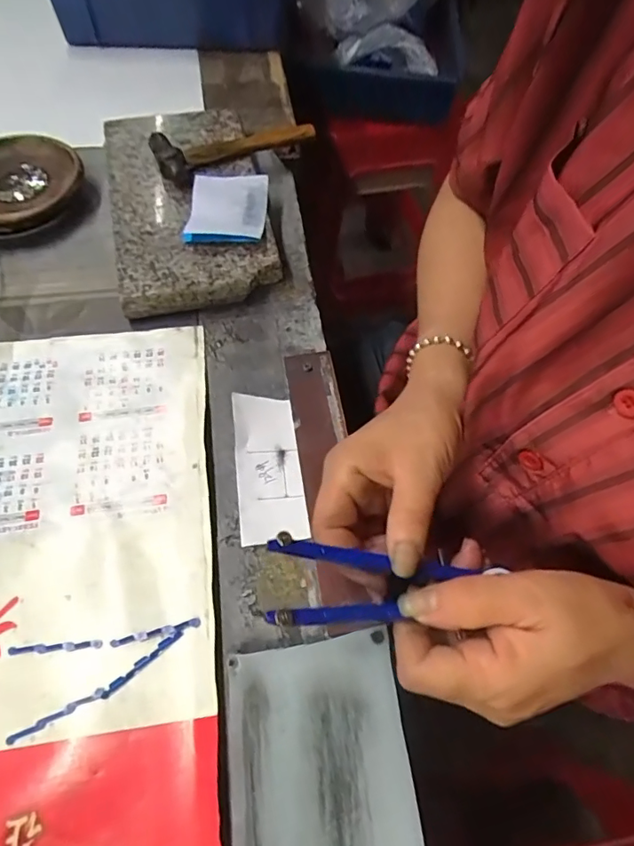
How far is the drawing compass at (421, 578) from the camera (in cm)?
25.6
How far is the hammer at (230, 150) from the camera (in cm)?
47.7
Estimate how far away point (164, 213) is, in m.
0.447
